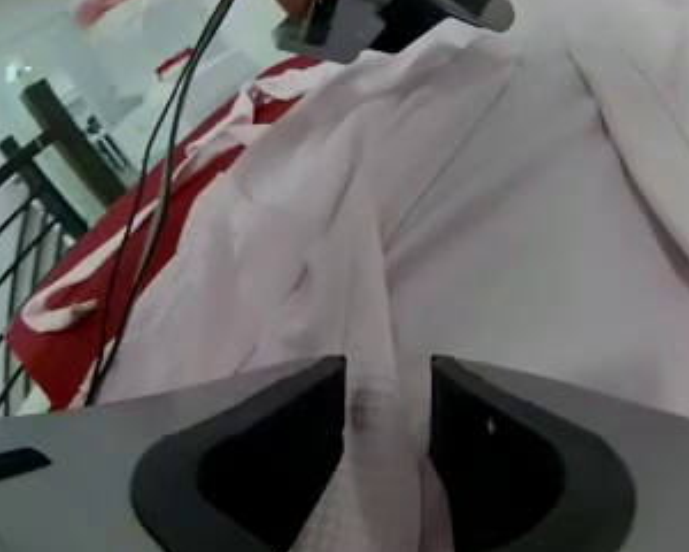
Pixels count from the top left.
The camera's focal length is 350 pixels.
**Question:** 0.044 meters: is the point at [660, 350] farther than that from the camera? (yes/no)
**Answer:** Yes

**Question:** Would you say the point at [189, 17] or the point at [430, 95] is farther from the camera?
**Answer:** The point at [189, 17]

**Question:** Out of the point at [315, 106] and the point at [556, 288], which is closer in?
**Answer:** The point at [556, 288]

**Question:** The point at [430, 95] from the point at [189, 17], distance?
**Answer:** 0.746 meters

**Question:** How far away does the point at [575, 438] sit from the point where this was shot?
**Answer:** 0.066 meters

